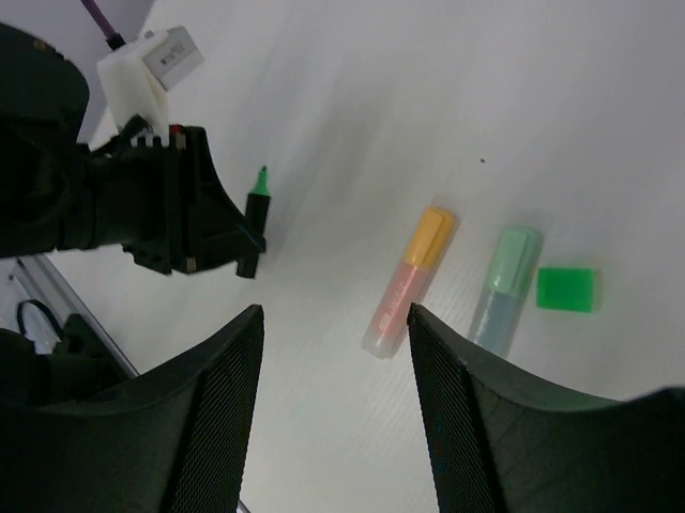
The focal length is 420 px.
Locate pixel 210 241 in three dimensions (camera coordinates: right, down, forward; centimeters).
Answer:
(-9.4, -1.2, 30.1)

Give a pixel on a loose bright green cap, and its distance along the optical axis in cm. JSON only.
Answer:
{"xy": [564, 289], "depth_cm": 25.4}

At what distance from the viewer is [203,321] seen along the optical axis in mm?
421

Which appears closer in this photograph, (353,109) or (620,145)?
(620,145)

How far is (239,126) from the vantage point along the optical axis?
444 mm

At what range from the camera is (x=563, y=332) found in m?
0.259

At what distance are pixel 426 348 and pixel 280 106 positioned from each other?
0.356 meters

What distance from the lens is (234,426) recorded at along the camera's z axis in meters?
0.108

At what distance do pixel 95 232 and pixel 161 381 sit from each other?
194mm

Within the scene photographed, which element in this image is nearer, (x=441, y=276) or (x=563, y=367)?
(x=563, y=367)

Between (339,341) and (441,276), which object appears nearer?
(441,276)

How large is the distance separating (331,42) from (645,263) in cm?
32.3

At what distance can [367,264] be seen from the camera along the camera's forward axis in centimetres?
33.8

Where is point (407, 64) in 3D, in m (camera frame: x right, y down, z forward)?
(0.056, -0.163, 0.352)

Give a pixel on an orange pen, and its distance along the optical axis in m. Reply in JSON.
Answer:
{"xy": [409, 284], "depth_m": 0.304}

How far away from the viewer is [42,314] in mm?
576

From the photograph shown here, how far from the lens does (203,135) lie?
269 mm

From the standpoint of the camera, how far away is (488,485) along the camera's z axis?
0.240ft

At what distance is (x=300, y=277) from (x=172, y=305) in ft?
0.555
